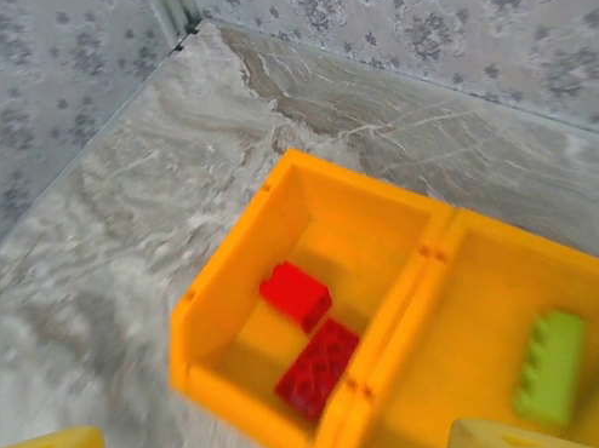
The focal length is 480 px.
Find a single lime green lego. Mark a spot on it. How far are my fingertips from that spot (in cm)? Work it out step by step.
Where the fingertips would meet: at (276, 444), depth ≈ 9.3 cm
Single lime green lego: at (551, 365), depth ≈ 27.2 cm
Ahead = object depth − fingertip depth = 27.2 − 9.3 = 17.9 cm
Right of the fingertips ≈ 16.1 cm
Down from the fingertips ≈ 2.2 cm
Distance = √(ahead² + right² + down²) = √(17.9² + 16.1² + 2.2²) = 24.2 cm
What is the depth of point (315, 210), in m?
0.37
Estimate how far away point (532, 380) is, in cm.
27.1
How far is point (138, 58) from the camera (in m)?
0.57
